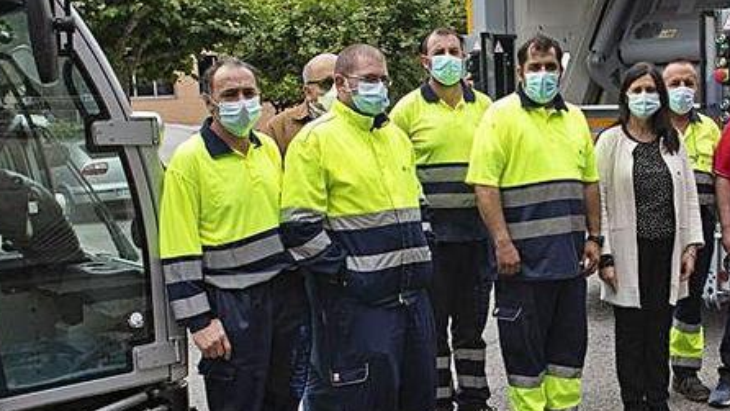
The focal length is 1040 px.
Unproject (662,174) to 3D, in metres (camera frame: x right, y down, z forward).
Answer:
(1.33, -0.14, 4.55)

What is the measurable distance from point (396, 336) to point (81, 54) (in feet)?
4.74

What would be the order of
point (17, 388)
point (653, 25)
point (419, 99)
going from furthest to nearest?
point (653, 25) → point (419, 99) → point (17, 388)

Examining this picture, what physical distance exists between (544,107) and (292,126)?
1528 millimetres

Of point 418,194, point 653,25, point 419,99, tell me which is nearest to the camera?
point 418,194

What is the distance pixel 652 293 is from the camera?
457 centimetres

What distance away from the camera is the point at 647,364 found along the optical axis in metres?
4.64

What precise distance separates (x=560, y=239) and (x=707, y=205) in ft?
4.93

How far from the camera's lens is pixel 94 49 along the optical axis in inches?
136

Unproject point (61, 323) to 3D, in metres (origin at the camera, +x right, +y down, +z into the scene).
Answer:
(-0.97, 0.38, 3.47)

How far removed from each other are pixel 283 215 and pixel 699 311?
2593 millimetres

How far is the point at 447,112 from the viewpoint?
4743 mm

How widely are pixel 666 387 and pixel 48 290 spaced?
8.95 feet

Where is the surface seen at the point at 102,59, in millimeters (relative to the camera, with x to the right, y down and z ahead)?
(-834, -465, 3472)

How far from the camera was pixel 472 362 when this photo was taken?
16.1ft

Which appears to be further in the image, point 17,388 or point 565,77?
point 565,77

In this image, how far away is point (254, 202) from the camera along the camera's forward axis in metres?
3.61

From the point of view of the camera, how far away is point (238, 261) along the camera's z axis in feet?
11.7

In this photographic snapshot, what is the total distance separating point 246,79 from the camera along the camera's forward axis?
3.71m

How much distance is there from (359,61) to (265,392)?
125cm

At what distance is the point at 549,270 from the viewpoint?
4286 millimetres

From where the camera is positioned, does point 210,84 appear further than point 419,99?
No
